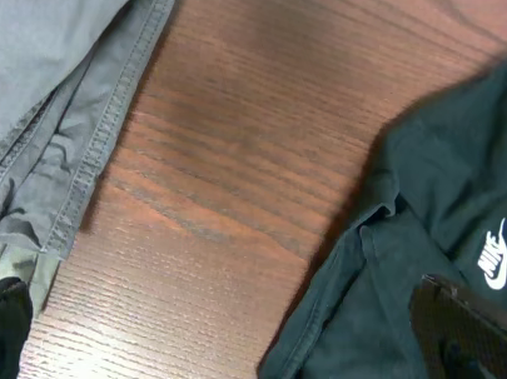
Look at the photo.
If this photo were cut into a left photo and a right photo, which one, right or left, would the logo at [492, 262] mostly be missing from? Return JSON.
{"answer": "left"}
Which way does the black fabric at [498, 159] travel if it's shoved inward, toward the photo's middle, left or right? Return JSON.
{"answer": "left"}
